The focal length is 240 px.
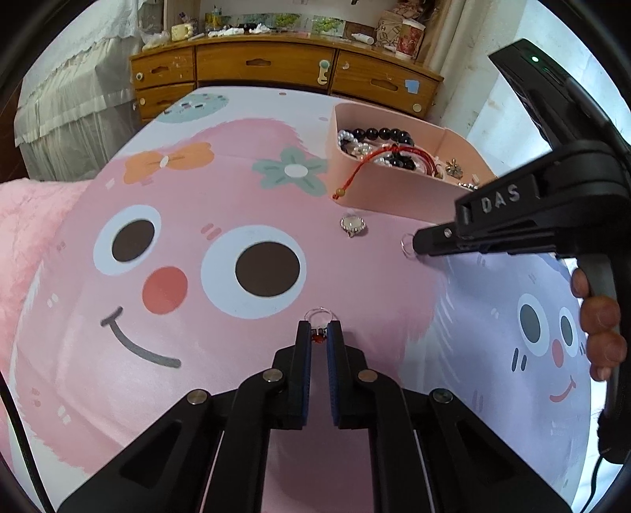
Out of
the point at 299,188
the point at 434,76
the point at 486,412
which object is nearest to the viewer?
the point at 486,412

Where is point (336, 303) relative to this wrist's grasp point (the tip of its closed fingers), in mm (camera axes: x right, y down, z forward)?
(14, -13, 16)

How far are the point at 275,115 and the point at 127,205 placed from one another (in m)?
0.210

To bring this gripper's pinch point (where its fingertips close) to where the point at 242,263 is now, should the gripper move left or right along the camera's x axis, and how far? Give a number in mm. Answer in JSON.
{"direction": "left", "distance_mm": 46}

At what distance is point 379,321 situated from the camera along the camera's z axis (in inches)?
5.67

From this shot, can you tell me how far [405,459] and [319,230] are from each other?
153 mm

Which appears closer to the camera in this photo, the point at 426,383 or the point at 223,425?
the point at 223,425

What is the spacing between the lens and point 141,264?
0.456 feet

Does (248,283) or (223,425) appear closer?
(223,425)

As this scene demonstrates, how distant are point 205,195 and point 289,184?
0.071m

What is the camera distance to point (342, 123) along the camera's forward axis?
0.229m

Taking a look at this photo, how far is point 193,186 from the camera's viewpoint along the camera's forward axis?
0.182 metres

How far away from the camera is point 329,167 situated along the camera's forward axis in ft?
0.668

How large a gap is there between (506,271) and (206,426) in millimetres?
264

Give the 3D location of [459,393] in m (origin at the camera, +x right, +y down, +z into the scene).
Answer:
(0.095, 0.083, 0.124)

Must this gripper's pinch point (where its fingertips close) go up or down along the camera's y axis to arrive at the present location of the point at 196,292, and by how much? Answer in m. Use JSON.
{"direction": "up", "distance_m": 0.020}

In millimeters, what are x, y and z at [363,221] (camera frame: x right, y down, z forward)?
(37, -35, 182)

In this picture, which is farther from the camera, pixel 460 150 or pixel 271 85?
pixel 271 85

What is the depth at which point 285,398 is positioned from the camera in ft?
0.218

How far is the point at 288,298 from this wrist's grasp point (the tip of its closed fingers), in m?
0.026

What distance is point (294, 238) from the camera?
167 mm

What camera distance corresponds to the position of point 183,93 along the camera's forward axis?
2.146ft

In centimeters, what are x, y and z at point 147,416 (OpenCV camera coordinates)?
(-9.3, 8.3, 9.2)

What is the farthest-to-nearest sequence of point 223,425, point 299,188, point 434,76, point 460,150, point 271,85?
point 271,85 > point 434,76 > point 460,150 > point 299,188 > point 223,425

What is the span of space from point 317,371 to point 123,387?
0.118 metres

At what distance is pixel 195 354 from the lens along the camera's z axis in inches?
4.63

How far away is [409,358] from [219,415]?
0.115 metres
